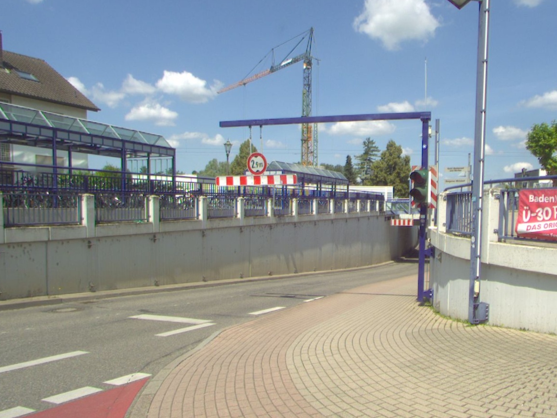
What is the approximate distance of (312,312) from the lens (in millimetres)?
10218

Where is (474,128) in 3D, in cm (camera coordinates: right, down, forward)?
(310, -122, 727)

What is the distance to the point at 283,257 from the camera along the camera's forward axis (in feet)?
79.1

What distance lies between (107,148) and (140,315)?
997 centimetres

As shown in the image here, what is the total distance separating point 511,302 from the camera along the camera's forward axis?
268 inches

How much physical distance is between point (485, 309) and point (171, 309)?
750cm

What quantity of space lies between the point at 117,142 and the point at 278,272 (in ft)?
31.7

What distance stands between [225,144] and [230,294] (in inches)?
602

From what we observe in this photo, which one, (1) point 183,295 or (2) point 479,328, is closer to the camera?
(2) point 479,328

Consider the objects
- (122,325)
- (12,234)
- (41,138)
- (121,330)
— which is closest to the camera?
(121,330)

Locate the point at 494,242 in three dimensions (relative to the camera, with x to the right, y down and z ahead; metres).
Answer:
(3.47, 0.50, 7.23)

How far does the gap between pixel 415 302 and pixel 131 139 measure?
13.4m

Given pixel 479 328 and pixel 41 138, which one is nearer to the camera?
pixel 479 328

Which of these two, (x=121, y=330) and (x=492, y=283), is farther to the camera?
(x=121, y=330)

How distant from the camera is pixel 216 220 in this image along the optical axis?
19.0 meters

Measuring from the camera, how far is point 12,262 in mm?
12101

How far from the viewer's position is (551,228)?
244 inches

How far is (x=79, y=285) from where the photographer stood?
13.7m

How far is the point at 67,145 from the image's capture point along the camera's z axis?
17.9 metres

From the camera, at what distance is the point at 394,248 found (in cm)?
4474

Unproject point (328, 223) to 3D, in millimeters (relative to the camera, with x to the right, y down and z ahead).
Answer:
(3116, 909, 29069)

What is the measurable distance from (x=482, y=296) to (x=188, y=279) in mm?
12292

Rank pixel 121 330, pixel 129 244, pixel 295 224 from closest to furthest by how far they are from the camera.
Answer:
pixel 121 330 < pixel 129 244 < pixel 295 224
